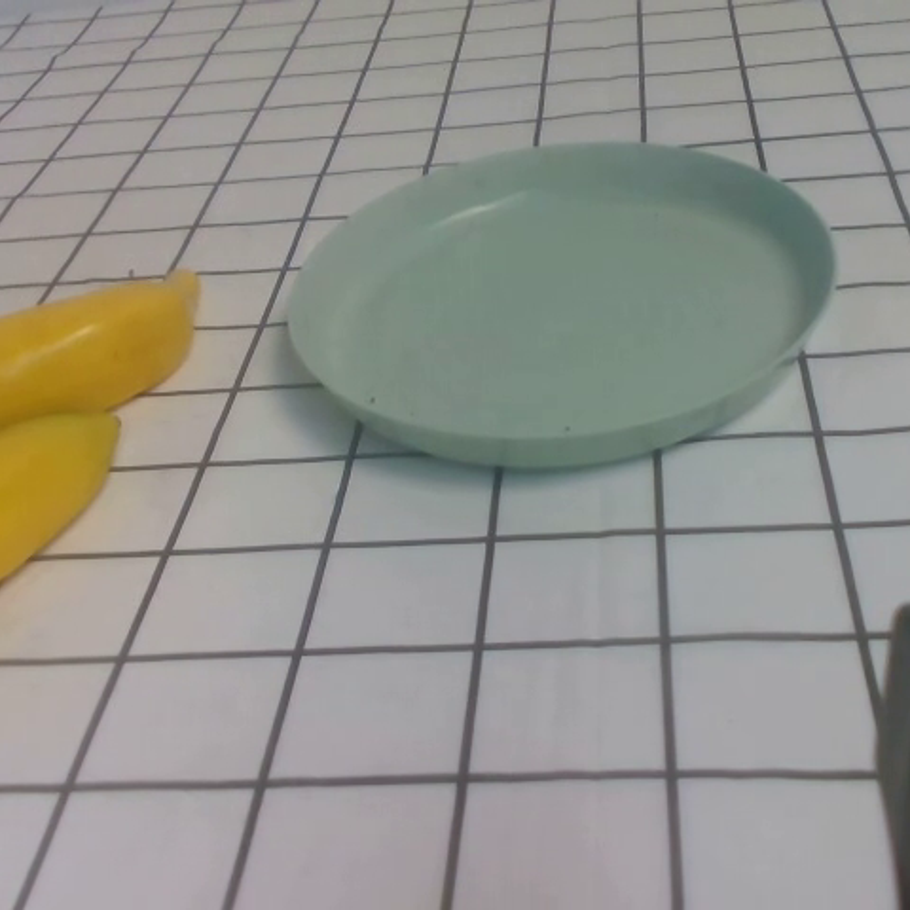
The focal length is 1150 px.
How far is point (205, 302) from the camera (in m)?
0.461
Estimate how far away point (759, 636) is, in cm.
29.9
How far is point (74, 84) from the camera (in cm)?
68.9
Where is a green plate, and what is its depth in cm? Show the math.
Pixel: (564, 306)
Edge pixels: (289, 329), (834, 284)
Span in the image = √((834 - 289)² + (329 - 284)²) = 547 px
Real span ≈ 18.9 cm
Distance from the camera = focal length · real span / span in the image = 1150 · 18.9 / 547 = 39.7 cm
